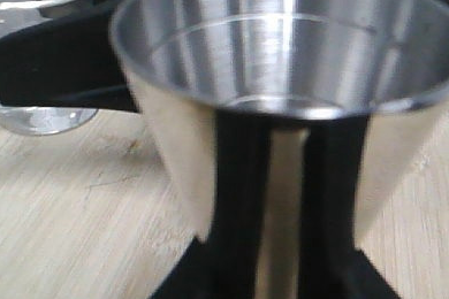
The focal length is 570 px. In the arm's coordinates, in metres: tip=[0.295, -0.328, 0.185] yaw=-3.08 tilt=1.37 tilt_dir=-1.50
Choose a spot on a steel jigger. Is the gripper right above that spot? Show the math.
Steel jigger: pixel (290, 84)
Where the gripper would land: (272, 265)
Error right in the picture: about 0.001 m
Error up in the picture: about 0.005 m
Picture right, in the arm's axes = (cos(yaw), sin(yaw)) = (cos(-3.08), sin(-3.08)) = (-0.998, -0.062)
Picture up, in the arm's axes = (-sin(yaw), cos(yaw)) = (0.062, -0.998)
Move = error right * picture right + error up * picture up = 0.001 * (-0.998, -0.062) + 0.005 * (0.062, -0.998) = (-0.001, -0.005) m
Goal = tip + move = (0.295, -0.328) + (-0.001, -0.005) = (0.294, -0.333) m
Length of the move = sqrt((-0.001)^2 + (-0.005)^2) = 0.005 m
Lined up (within 0.02 m)? 0.005 < 0.02, so yes
